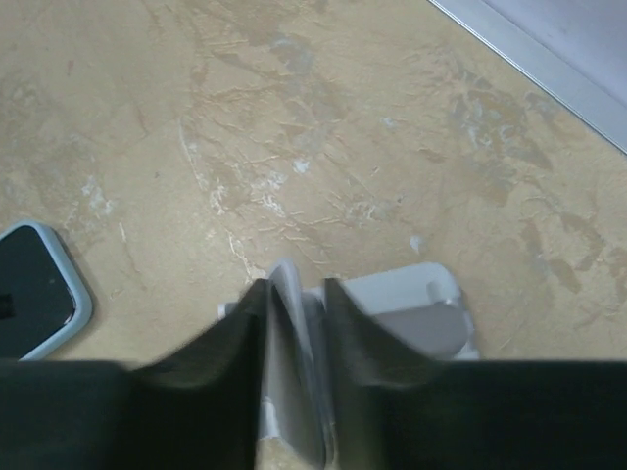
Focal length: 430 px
Pixel x=470, y=71 — depth? I need it in inches.
about 9.6 inches
What's the distance from my viewpoint to pixel x=604, y=175? I need it in inches.
about 8.7 inches
How far apart, point to point, are pixel x=46, y=192 and pixel x=470, y=71? I need it in inches.
about 10.4 inches
How far does the camera sit from pixel x=46, y=192? I need it in inches.
about 10.2 inches
